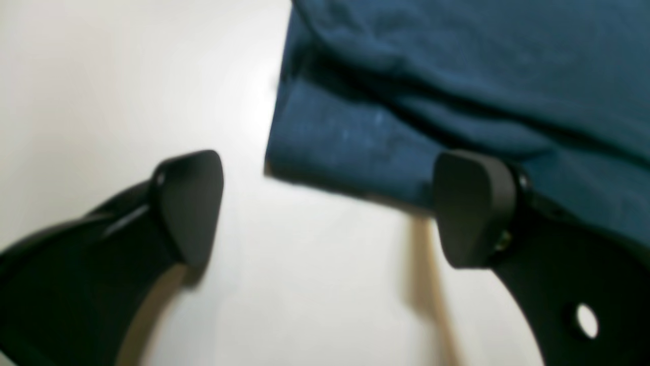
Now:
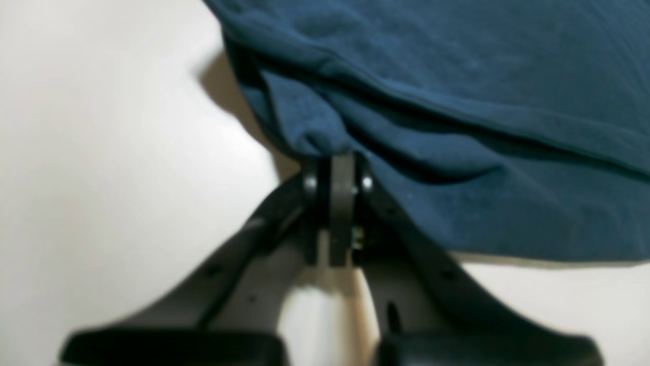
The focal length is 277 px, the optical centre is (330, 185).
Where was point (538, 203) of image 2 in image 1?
[574, 187]
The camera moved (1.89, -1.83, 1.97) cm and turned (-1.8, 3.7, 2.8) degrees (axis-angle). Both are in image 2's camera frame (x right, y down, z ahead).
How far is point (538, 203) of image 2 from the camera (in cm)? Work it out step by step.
Same point in image 1: (574, 187)
Lens distortion: small
Without the rotation = (574, 187) rotated by (1.8, -3.7, -2.8) degrees = (544, 168)
Disparity in y = 168 - 203 = -35 px
Pixels from centre = 168 - 185 = -17 px
Depth = (focal length × move down - pixels from centre × move ahead) / disparity = (277 × (-1.83) - (-17) × 1.97) / (-35) = (-506.91 - (-33.49)) / (-35) = -473.42 / (-35) = 13.5 cm
